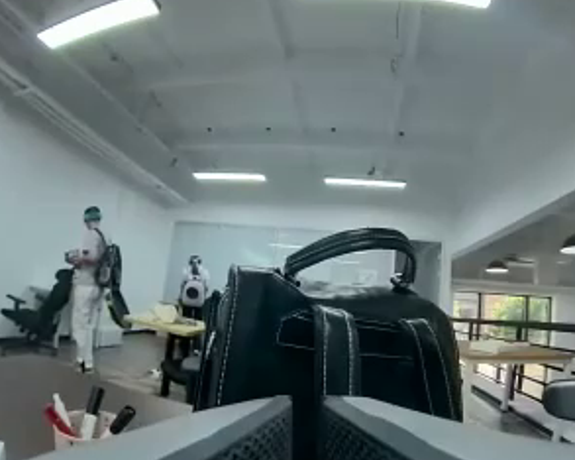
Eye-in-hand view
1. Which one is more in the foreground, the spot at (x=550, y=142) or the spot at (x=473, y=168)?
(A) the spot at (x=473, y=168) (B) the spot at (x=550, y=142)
B
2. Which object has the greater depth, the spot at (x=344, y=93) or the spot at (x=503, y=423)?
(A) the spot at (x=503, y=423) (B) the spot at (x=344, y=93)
B
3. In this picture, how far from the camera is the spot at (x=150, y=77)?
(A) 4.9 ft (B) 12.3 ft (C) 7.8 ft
B
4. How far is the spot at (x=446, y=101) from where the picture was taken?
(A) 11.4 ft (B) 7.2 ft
A
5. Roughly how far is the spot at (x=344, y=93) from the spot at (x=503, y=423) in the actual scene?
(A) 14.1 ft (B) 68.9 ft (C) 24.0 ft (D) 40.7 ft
A
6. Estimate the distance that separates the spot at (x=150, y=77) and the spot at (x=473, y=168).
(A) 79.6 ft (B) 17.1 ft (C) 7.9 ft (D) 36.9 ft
B
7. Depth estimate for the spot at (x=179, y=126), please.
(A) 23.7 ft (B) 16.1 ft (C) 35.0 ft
B
